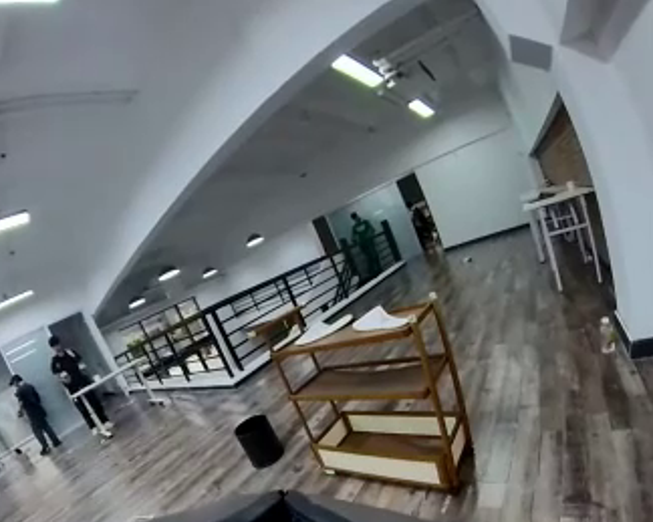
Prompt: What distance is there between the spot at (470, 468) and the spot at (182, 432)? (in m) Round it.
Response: approx. 2.6 m

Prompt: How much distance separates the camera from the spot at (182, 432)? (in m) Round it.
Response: approx. 2.4 m

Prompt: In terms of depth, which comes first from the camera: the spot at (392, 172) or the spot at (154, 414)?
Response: the spot at (154, 414)

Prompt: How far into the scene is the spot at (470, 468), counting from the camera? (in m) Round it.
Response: approx. 1.0 m

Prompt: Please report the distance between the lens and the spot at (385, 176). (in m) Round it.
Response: approx. 6.5 m

